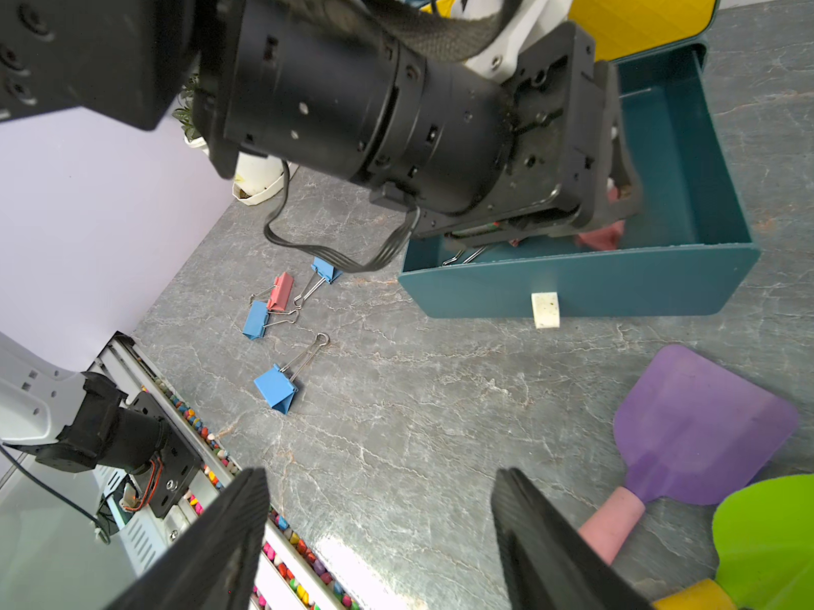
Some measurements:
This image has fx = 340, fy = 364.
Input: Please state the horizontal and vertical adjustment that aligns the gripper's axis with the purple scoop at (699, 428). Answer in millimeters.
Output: It's 211mm to the right and 86mm down.
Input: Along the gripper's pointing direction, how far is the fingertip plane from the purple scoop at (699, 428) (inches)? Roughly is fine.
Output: I'd say 4in.
